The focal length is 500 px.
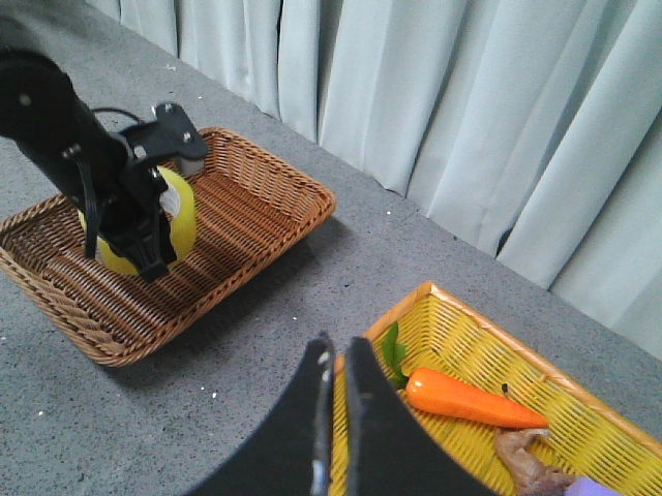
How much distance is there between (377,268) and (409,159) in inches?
6.77

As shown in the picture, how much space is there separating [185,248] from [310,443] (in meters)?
0.475

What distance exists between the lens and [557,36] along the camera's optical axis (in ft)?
1.633

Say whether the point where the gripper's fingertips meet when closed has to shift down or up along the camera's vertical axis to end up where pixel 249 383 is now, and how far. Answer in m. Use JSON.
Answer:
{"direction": "down", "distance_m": 0.119}

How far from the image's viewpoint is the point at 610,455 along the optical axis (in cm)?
47.3

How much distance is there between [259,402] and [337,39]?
0.477 meters

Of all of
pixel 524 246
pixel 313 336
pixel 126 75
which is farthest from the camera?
pixel 126 75

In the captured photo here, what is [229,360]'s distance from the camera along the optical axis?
21.20 inches

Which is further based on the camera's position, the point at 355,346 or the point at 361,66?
the point at 361,66

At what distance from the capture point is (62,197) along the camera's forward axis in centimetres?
58.5

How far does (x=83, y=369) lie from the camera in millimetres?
511

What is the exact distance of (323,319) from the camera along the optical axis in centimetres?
59.1

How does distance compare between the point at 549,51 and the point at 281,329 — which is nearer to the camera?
the point at 549,51

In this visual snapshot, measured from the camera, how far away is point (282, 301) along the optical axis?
601mm

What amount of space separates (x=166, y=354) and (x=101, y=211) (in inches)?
7.82

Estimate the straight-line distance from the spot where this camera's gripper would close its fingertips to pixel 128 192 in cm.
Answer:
33.4

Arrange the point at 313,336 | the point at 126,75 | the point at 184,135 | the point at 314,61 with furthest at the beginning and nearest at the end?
the point at 126,75, the point at 314,61, the point at 313,336, the point at 184,135

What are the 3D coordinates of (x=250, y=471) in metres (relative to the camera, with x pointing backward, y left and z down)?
(-0.066, 0.011, 0.031)

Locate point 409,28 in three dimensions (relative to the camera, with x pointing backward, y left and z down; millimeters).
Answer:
(-613, -89, -252)

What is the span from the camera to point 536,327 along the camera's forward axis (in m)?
0.625

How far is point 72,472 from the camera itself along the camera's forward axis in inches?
17.48

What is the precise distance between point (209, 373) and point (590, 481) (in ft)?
1.190

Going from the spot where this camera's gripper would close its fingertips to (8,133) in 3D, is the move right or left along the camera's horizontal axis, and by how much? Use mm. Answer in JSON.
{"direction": "left", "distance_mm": 201}

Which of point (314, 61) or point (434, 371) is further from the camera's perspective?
point (314, 61)

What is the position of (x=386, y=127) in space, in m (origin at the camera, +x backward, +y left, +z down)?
(-0.711, -0.072, -0.154)

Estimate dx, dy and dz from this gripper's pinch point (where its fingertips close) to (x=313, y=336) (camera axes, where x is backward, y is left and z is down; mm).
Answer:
(-456, 25, 81)

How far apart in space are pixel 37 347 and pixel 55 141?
28.3 cm
